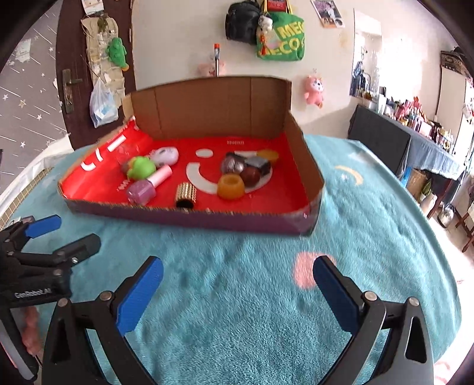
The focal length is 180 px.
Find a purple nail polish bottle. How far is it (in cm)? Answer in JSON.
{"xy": [142, 191], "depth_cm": 21.5}
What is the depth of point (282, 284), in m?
0.15
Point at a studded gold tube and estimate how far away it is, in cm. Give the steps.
Position in the image: (185, 194)
Edges: (175, 194), (196, 197)
Apparent size = sqrt((196 - 175)**2 + (197 - 194)**2) = 21 px
Real size ~ 2.5 cm
Depth = focal length * real size / apparent size = 180 * 2.5 / 21 = 21.4 cm
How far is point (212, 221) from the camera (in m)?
0.18
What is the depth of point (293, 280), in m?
0.15
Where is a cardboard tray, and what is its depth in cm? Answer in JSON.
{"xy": [189, 217], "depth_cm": 17.5}
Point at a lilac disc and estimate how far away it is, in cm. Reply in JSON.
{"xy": [165, 156], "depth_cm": 27.6}
